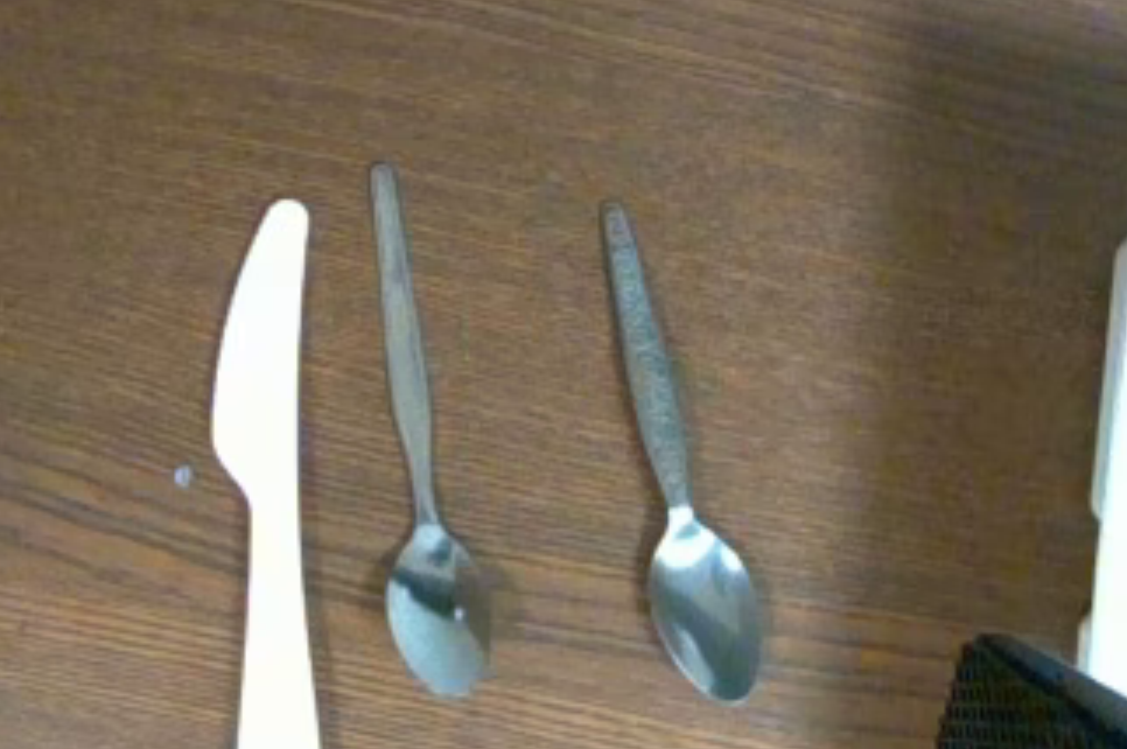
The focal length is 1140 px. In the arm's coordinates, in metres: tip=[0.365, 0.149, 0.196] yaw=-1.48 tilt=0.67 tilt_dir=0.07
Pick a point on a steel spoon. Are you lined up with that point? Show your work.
Steel spoon: at (705, 600)
Spot straight below the gripper: (395, 600)
Gap right in the picture ≈ 0.081 m
Gap up in the picture ≈ 0.001 m
Picture right, in the arm's axes = (cos(yaw), sin(yaw)) = (cos(-1.48), sin(-1.48)) = (0.091, -0.996)
Picture up, in the arm's axes = (-sin(yaw), cos(yaw)) = (0.996, 0.091)
Move = gap right × picture right + gap up × picture up = 0.081 × (0.091, -0.996) + 0.001 × (0.996, 0.091) = (0.008, -0.081) m
Target = tip + move = (0.365, 0.149) + (0.008, -0.081) = (0.373, 0.068) m
Length of the move = √(0.008² + (-0.081)²) = 0.081 m
Lined up (within 0.02 m)? 0.081 ≥ 0.02, so no
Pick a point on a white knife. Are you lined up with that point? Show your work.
White knife: at (253, 400)
Spot straight below the gripper: (395, 600)
Gap right in the picture ≈ -0.038 m
Gap up in the picture ≈ 0.052 m
Picture right, in the arm's axes = (cos(yaw), sin(yaw)) = (cos(-1.48), sin(-1.48)) = (0.091, -0.996)
Picture up, in the arm's axes = (-sin(yaw), cos(yaw)) = (0.996, 0.091)
Move = gap right × picture right + gap up × picture up = -0.038 × (0.091, -0.996) + 0.052 × (0.996, 0.091) = (0.048, 0.043) m
Target = tip + move = (0.365, 0.149) + (0.048, 0.043) = (0.413, 0.192) m
Length of the move = √(0.048² + 0.043²) = 0.064 m
Lined up (within 0.02 m)? 0.064 ≥ 0.02, so no
